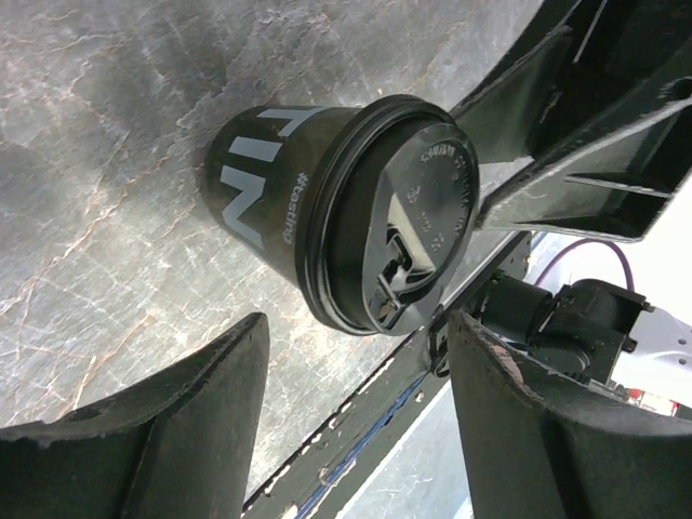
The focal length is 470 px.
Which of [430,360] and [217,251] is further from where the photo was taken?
[430,360]

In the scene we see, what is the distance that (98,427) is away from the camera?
64 millimetres

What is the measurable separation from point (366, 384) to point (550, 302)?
0.21 m

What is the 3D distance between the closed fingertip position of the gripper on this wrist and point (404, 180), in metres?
0.05

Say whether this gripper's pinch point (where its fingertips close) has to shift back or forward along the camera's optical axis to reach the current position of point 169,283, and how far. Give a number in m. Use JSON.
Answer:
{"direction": "forward", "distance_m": 0.070}

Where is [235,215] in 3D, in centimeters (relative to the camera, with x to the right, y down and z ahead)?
(-4.4, -1.7, 18.8)

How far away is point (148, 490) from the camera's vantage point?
0.06 meters

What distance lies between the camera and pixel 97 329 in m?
0.20

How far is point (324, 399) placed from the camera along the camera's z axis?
34.9 centimetres

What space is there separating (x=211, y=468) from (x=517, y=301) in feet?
1.39

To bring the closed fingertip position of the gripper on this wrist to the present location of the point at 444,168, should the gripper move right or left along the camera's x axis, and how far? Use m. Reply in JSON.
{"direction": "right", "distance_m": 0.031}

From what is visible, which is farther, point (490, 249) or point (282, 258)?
point (490, 249)

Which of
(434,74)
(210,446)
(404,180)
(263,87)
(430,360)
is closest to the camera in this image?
(210,446)

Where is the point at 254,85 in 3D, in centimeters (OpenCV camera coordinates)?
(-4.2, -8.1, 21.8)

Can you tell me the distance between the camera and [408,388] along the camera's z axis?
17.61 inches

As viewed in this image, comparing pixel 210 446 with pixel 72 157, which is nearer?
pixel 210 446

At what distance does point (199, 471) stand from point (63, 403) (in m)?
0.15

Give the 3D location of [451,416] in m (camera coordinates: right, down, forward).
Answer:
(0.128, 0.190, 0.560)

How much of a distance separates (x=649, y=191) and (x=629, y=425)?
156mm

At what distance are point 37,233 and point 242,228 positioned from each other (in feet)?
0.24

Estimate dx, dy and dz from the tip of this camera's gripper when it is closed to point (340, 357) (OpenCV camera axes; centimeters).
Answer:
(-0.7, 5.3, 19.6)

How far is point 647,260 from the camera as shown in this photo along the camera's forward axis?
0.68 m

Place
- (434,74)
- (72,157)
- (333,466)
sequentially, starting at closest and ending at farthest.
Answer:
(72,157) < (434,74) < (333,466)

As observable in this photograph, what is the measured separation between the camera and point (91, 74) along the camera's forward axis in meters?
0.17

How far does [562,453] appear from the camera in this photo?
0.196 ft

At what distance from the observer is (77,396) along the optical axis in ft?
0.67

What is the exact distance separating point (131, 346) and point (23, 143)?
97 mm
